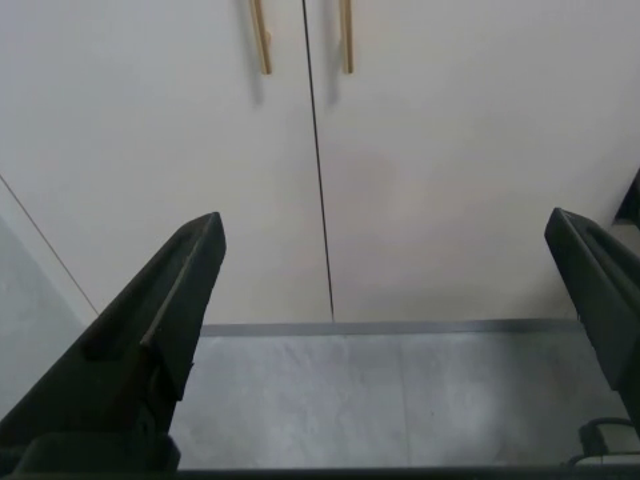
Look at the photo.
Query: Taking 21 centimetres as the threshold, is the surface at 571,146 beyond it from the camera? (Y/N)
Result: Y
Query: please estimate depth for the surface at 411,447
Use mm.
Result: ~729 millimetres
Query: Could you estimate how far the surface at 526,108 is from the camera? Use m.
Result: ~0.472 metres
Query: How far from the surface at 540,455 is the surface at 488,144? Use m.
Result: ~0.540 metres
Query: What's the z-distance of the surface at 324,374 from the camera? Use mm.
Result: ~849 millimetres
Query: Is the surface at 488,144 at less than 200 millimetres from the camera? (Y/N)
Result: N
